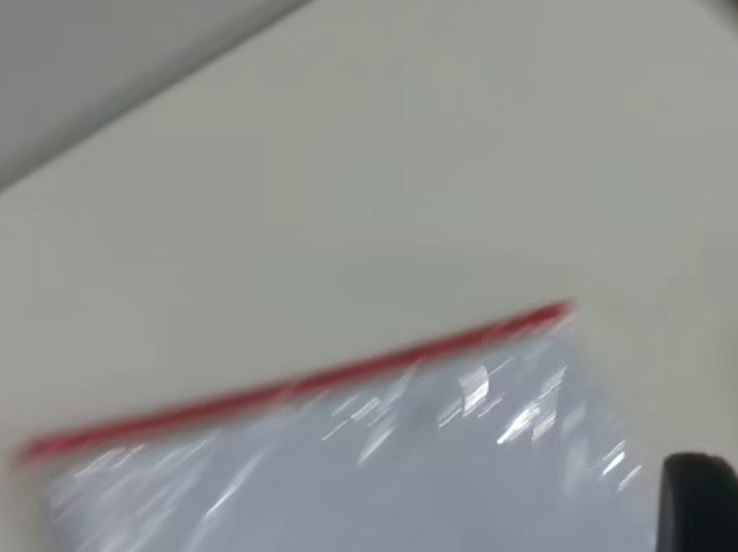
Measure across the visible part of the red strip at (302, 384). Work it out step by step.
Physical size ≈ 30.0 cm
Edges: (21, 457), (566, 316)
Size in the image = √((566 − 21)² + (457 − 316)²) = 563 px
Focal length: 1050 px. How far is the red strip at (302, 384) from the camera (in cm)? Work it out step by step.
Depth = focal length × physical size / size in the image = 1050 × 30.0 / 563 = 56.0 cm
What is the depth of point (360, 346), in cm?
58.5
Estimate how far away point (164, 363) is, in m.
0.54
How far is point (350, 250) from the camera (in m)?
0.61
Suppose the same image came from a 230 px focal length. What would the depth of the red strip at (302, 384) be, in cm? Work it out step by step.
Depth = focal length × physical size / size in the image = 230 × 30.0 / 563 = 12.3 cm
